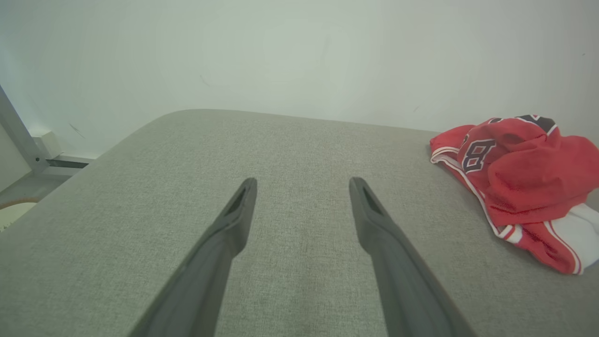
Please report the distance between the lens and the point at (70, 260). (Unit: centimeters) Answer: about 19.7 centimeters
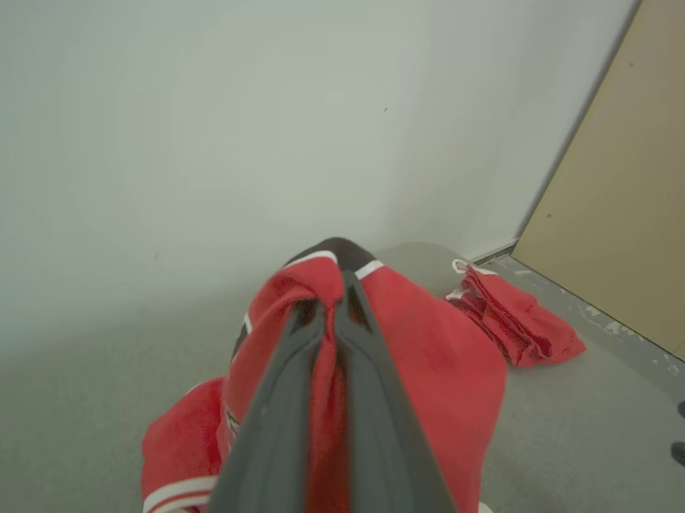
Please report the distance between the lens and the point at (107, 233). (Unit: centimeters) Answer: about 41.7 centimeters
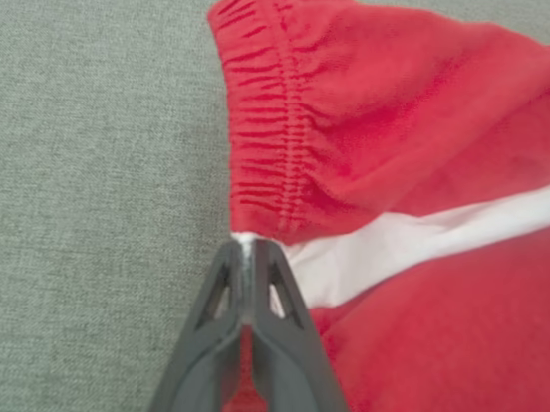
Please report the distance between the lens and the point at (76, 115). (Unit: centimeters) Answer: about 17.8 centimeters
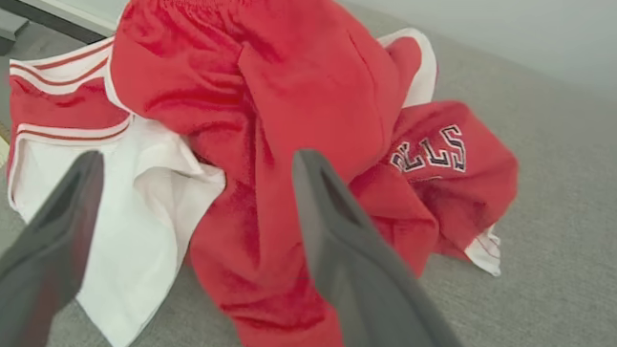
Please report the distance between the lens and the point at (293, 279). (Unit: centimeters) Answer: about 20.7 centimeters
